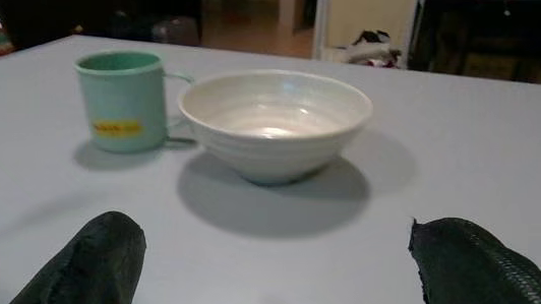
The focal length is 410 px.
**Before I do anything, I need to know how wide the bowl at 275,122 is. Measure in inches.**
roughly 5.3 inches

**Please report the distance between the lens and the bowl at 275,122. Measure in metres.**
roughly 0.410 metres

